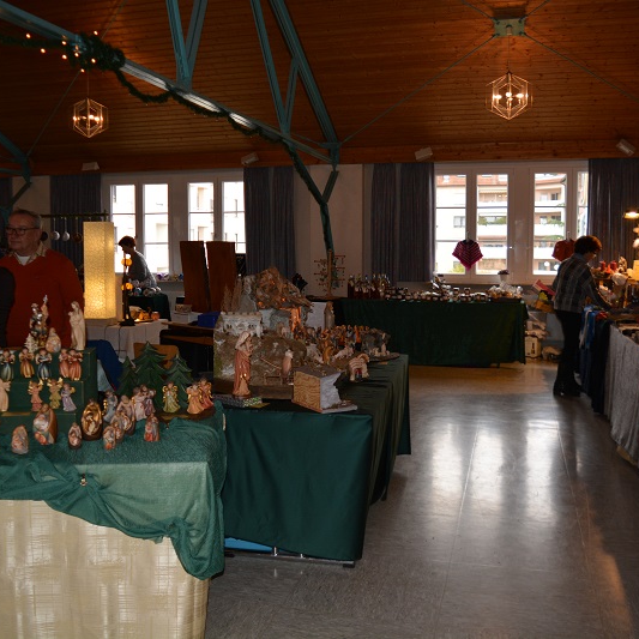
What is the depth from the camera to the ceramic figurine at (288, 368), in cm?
355.0
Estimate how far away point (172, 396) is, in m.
3.200
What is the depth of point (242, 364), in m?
3.404
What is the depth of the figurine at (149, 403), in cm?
313.0
